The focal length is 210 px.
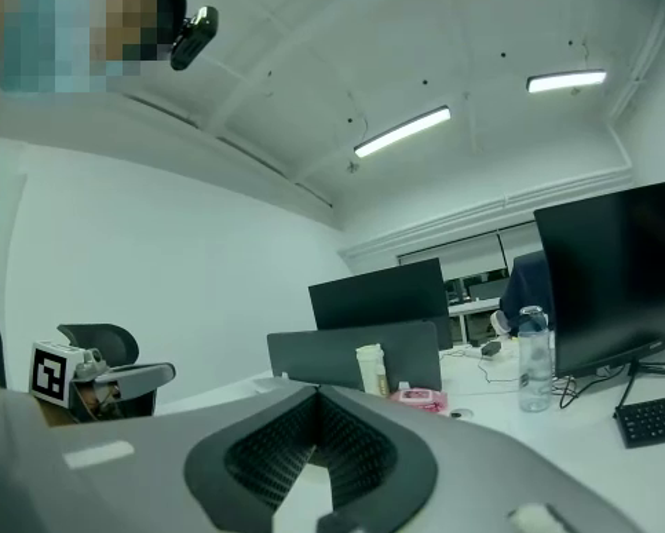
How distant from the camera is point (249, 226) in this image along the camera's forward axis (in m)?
2.33

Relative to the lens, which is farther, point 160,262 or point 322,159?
point 322,159

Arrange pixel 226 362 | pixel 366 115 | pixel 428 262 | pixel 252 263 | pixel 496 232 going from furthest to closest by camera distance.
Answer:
1. pixel 496 232
2. pixel 366 115
3. pixel 252 263
4. pixel 226 362
5. pixel 428 262

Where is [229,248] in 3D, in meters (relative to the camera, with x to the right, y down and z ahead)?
(-1.065, -0.199, 2.014)

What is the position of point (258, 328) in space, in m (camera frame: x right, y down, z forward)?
(-0.760, 0.630, 1.989)

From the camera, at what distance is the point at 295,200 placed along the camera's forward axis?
336.4 centimetres

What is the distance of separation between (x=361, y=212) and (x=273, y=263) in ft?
7.26

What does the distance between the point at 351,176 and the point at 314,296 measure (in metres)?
3.32

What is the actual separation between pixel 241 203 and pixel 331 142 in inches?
65.29

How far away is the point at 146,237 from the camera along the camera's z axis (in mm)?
1356

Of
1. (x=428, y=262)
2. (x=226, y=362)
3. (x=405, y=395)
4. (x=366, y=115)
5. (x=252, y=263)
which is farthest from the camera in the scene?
(x=366, y=115)

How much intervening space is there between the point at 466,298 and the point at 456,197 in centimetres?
162.1

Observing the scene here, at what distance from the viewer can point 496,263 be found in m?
2.90

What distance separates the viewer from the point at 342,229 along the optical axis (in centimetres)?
420.6

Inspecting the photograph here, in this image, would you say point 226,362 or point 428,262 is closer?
point 428,262

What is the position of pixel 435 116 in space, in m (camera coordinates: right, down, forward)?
(1.103, -1.604, 1.872)

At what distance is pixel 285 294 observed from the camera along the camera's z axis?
2454 millimetres

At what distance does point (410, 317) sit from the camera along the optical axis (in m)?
0.80

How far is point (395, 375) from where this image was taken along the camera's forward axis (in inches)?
25.33

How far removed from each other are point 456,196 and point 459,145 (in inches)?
35.64

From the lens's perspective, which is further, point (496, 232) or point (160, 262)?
point (496, 232)

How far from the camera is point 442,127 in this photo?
8.674 feet

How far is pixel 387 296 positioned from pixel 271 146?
3081 mm
